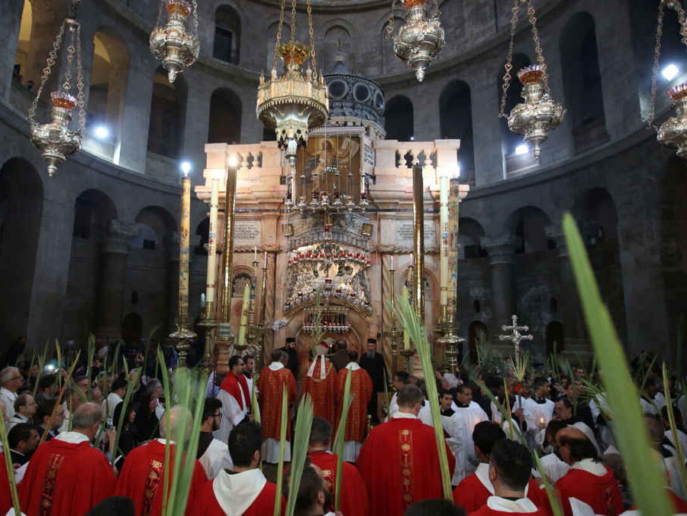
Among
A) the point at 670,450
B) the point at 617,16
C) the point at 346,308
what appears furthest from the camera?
the point at 617,16

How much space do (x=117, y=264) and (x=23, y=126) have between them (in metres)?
6.04

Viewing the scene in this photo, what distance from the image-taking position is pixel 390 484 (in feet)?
13.5

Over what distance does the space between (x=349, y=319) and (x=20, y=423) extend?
8.39 meters

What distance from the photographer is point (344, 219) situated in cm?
1172

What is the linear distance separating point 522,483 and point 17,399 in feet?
14.5

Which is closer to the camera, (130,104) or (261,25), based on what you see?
(130,104)

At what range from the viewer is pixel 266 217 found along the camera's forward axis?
12.3 m

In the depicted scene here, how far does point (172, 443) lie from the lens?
3.38m

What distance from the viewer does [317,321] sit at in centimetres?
704

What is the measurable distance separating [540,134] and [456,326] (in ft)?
10.3

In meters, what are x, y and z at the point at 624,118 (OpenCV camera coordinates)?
(8.14, -4.05, 14.87)

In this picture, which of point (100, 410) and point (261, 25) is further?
point (261, 25)

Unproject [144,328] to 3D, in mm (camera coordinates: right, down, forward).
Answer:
(-7731, 2731, 18446)

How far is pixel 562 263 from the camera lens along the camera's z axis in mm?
17008

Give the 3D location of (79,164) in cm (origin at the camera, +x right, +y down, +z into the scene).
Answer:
(-842, -296, 1497)

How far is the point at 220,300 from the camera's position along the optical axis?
37.5 ft

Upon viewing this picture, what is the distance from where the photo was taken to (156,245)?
1999cm

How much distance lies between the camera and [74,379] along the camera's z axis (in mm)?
5582

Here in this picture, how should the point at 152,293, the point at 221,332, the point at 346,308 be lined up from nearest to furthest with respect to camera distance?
the point at 221,332
the point at 346,308
the point at 152,293

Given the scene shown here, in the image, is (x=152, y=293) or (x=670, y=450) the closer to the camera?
(x=670, y=450)

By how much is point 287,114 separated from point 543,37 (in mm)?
14257

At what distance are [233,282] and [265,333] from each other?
1.57 m
